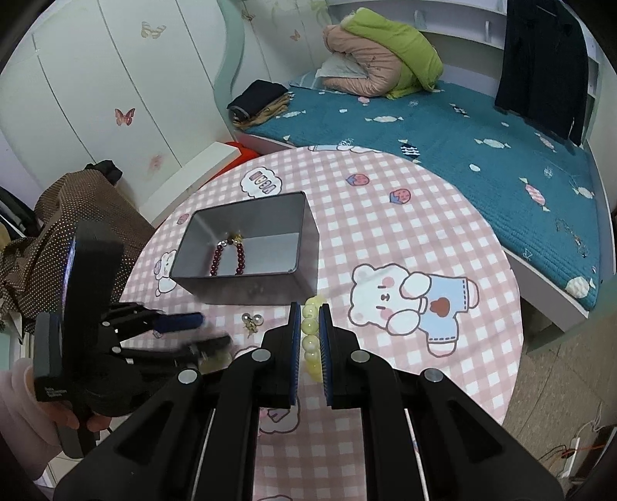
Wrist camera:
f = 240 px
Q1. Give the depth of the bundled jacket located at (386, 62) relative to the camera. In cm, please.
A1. Roughly 87.0 cm from the viewpoint.

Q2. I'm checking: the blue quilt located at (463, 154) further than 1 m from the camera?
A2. No

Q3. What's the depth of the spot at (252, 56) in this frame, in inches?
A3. Somewhere near 42.4 in.

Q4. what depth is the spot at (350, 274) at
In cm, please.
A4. I'd estimate 24.4 cm.

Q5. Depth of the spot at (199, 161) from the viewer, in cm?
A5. Somewhere near 117.6 cm.

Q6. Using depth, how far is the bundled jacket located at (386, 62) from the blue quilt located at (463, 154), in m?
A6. 0.652 m

